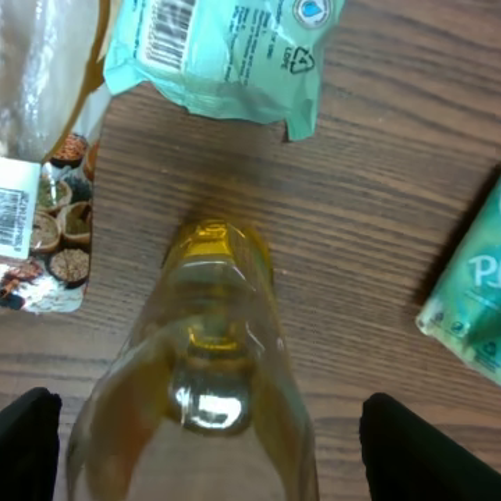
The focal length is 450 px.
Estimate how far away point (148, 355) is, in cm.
8.9
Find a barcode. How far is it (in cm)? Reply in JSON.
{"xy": [167, 35], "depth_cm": 15.2}
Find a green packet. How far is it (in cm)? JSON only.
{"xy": [227, 54], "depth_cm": 15.3}
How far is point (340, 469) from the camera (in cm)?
21.8
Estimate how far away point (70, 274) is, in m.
0.187
